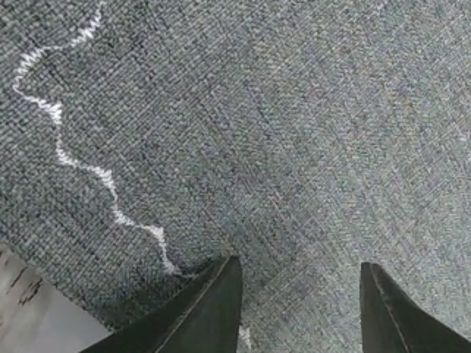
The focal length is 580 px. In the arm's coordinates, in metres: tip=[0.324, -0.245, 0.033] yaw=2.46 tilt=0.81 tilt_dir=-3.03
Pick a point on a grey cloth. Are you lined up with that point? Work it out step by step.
Grey cloth: at (411, 60)
Where the gripper would land if lowered straight down: (270, 260)
Gap right in the image ≈ 0.050 m
Gap up in the image ≈ 0.051 m
Image right, in the arm's axes = (cos(yaw), sin(yaw)) = (cos(2.46), sin(2.46)) = (-0.777, 0.630)
Image up, in the arm's axes = (-sin(yaw), cos(yaw)) = (-0.630, -0.777)
Move = gap right × image right + gap up × image up = 0.050 × (-0.777, 0.630) + 0.051 × (-0.630, -0.777) = (-0.071, -0.008) m
Target = tip + move = (0.324, -0.245) + (-0.071, -0.008) = (0.253, -0.253) m
Length of the move = √((-0.071)² + (-0.008)²) = 0.071 m
Lined up (within 0.02 m)? 0.071 ≥ 0.02, so no
